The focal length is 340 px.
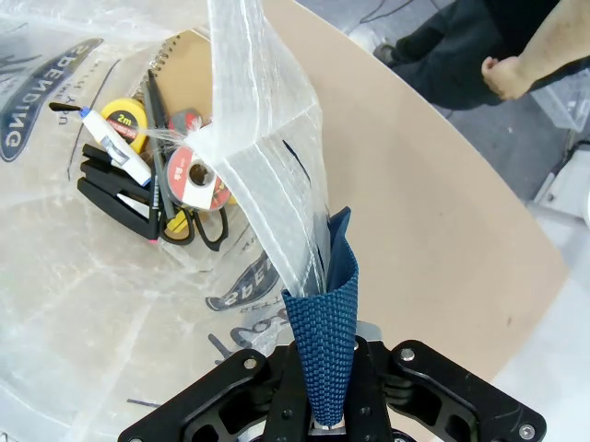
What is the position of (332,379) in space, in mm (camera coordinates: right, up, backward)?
(12, -41, -86)

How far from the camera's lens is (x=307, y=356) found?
8.8 cm

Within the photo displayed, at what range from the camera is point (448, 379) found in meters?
0.082

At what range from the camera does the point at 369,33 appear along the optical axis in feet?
3.741

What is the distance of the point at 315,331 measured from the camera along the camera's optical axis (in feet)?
0.288

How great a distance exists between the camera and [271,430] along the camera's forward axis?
0.238 ft

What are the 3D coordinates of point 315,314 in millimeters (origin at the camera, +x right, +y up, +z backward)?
(7, -22, -88)

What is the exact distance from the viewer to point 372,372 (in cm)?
9.3

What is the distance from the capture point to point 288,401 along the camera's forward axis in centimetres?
8.4

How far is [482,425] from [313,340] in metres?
0.051

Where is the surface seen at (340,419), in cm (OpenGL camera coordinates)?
(1.4, -5.2, -8.2)

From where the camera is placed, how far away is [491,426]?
6.2 centimetres

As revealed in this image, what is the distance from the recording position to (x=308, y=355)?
3.45 inches
